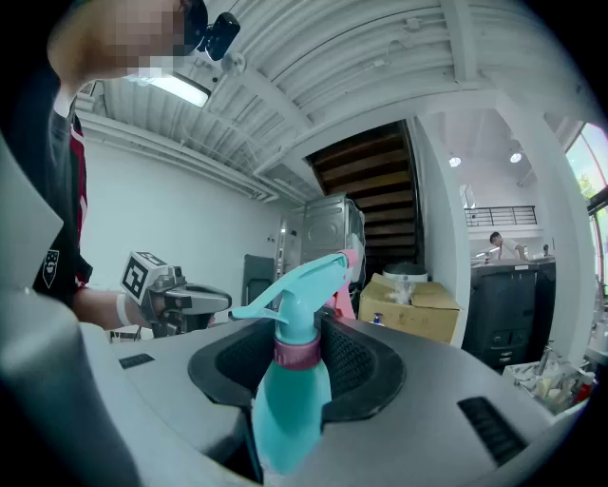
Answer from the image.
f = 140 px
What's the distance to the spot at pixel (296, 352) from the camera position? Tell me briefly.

Close to 0.08 metres.

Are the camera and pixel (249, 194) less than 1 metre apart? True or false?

false

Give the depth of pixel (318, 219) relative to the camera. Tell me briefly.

1.43 metres, roughly.

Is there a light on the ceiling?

Yes, a bright light is on up there.

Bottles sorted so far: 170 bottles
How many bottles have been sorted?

So far, 170 bottles have been sorted.

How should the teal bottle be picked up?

Grip its body, avoiding the trigger

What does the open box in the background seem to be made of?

Brown cardboard

